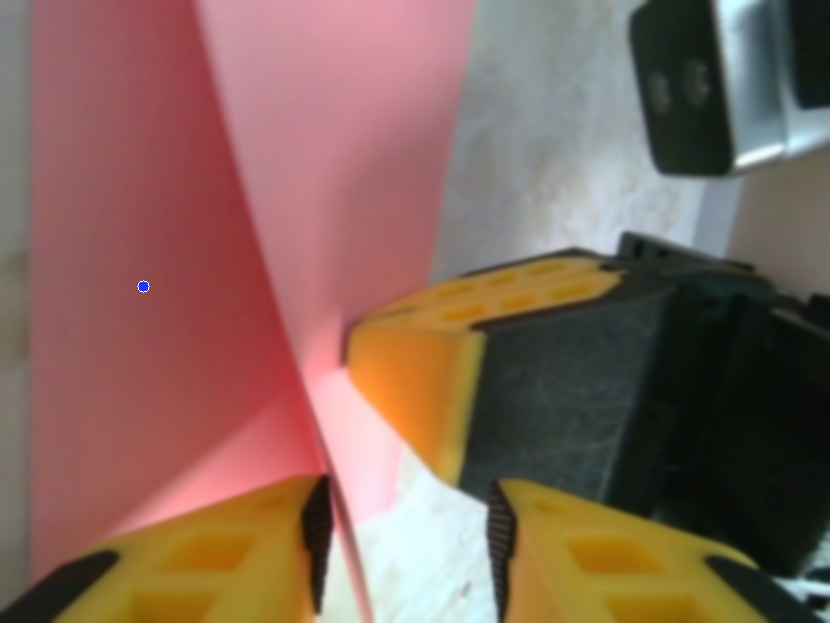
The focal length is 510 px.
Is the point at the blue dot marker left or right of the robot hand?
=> That's left.
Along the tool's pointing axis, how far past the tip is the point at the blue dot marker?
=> The point at the blue dot marker is 0.8 cm ahead.
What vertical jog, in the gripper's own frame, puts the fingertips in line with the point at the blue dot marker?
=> Shift 3.9 cm up to line up.
